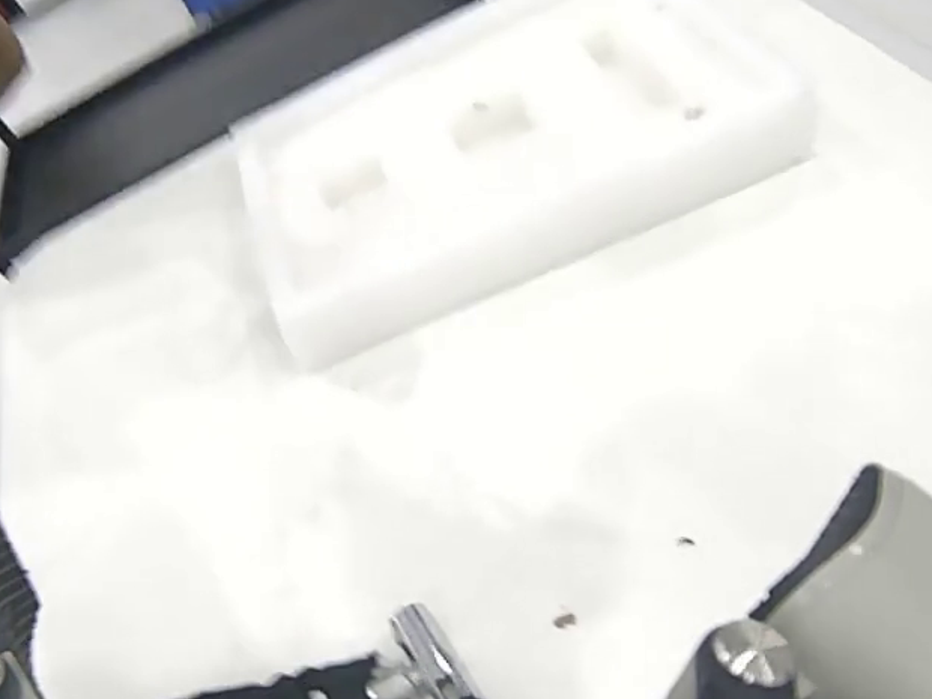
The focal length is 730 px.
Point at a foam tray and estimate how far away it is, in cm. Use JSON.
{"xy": [522, 155], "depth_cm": 40.2}
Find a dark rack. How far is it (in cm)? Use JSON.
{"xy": [287, 5], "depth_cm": 107.9}
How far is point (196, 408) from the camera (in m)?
0.438
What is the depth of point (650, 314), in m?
0.362
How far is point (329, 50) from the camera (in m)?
0.977
